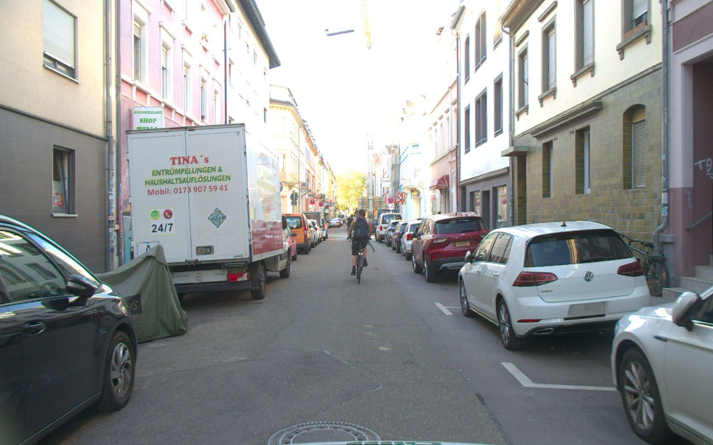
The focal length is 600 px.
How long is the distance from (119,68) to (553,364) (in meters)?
13.4

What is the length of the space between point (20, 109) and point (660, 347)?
1122 cm

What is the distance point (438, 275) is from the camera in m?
17.1

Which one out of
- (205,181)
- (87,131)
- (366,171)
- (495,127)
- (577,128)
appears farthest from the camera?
(366,171)

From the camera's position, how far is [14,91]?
35.7 ft

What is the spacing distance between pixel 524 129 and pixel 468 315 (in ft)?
39.0

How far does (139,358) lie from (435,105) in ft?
122

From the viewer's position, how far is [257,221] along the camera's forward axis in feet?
37.0

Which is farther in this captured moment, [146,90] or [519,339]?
[146,90]

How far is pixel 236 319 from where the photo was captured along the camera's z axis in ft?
32.8

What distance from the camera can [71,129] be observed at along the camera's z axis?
1306 centimetres

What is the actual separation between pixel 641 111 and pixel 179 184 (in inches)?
367

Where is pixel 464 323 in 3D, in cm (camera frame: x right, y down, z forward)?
(156, 152, 914)

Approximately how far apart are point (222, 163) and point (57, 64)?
5.09 m

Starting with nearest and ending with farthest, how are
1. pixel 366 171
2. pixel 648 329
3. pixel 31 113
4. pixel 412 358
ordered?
pixel 648 329 < pixel 412 358 < pixel 31 113 < pixel 366 171

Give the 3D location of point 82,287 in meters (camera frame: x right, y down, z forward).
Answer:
(-2.00, 0.47, 4.29)

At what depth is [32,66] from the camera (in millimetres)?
11500

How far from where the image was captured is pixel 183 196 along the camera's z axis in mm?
10770

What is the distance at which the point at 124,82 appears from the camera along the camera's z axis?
16.2m

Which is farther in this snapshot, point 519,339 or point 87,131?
point 87,131

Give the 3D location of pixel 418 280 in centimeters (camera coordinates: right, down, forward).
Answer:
(145, 151, 1534)

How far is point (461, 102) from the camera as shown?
31.7 metres

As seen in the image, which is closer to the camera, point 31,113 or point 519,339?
point 519,339
